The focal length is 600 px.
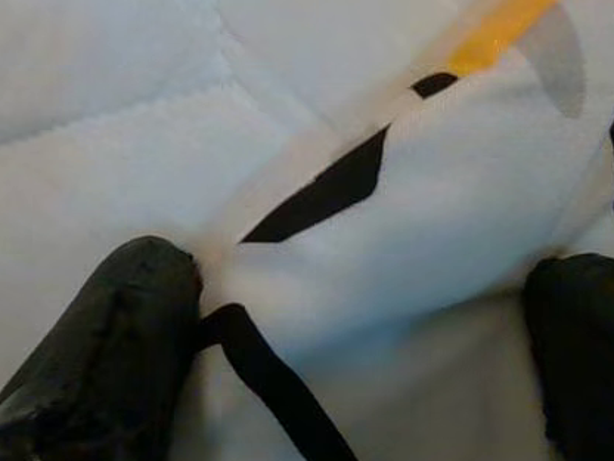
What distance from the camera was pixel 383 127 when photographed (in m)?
0.09

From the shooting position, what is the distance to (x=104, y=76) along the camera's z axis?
10.1 cm

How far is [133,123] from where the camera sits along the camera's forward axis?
10.4 cm

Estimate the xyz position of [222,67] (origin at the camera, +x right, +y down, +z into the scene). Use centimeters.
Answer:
(-1.4, -2.8, 10.3)

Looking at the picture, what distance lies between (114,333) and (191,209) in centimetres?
3.8

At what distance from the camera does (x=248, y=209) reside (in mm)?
102

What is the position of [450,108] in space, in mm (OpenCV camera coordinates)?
(20, -17, 84)

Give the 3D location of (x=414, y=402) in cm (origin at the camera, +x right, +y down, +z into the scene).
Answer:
(1.6, 2.6, 8.9)

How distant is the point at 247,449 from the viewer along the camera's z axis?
0.08m

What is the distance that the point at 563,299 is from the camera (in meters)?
0.08

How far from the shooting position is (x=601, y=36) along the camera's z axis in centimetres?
8.6

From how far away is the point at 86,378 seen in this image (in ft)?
0.21

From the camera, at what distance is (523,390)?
92 mm

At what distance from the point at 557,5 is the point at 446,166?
2.9 cm

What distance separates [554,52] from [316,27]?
0.127 ft

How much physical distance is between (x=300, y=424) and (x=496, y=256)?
0.124ft

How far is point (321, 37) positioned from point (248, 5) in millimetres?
13
